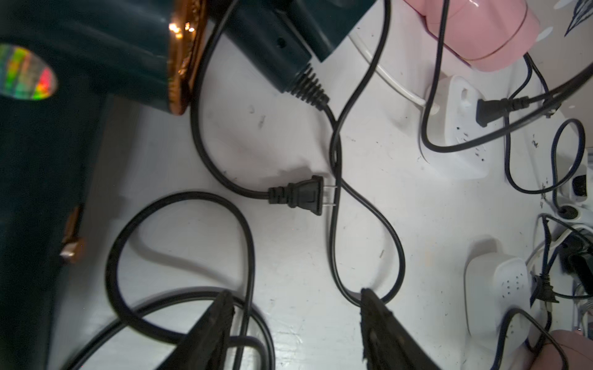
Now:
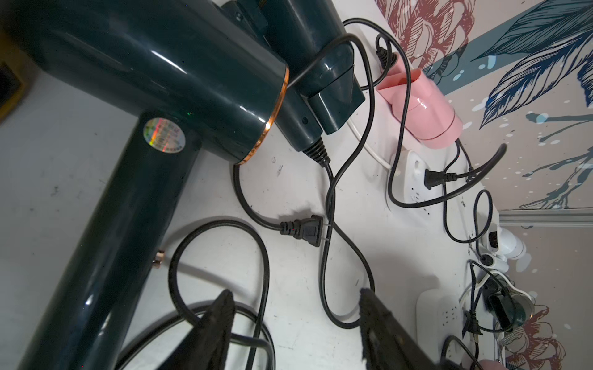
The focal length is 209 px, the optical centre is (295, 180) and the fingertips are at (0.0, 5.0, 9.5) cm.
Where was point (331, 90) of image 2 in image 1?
out of view
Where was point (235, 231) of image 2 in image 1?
[206, 205]
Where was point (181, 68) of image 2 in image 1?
out of view
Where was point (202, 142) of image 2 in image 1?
[105, 85]
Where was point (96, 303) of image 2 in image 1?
out of view
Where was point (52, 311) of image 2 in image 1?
out of view
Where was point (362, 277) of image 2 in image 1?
[388, 248]
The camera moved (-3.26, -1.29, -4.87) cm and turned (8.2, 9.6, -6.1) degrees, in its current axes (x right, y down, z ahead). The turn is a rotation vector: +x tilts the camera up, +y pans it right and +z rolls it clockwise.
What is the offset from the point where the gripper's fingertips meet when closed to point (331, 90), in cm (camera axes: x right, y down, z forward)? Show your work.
In image 1: out of view, so can't triangulate
Depth ≈ 19.6 cm
Right of the camera ≈ 3.4 cm
Down from the camera ≈ -8.0 cm
Offset = (right, down, depth) - fingertips = (3.4, -8.0, 19.6) - (0.0, 5.0, 9.5) = (3.4, -13.0, 10.1) cm
Would the fingertips close on that exact spot? no
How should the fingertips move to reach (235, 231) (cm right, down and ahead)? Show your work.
In image 1: (206, 205)
Lens distortion: small
Corrected for the turn = (206, 205) rotated by (-8.2, -9.6, 6.1) degrees = (154, 227)
Parallax in x = 154 - 235 = -81 px
Pixels from centre = 154 - 295 = -141 px
Depth = (focal length * move right - pixels from centre * move ahead) / parallax = (209 * (-3.26) - (-141) * (-4.87)) / (-81) = (-681.34 - 686.67) / (-81) = -1368.01 / (-81) = 16.9 cm
Right of the camera ≈ -4.8 cm
Down from the camera ≈ 3.9 cm
Offset = (right, down, depth) - fingertips = (-4.8, 3.9, 16.9) - (0.0, 5.0, 9.5) = (-4.8, -1.1, 7.4) cm
Would the fingertips close on that exact spot? no
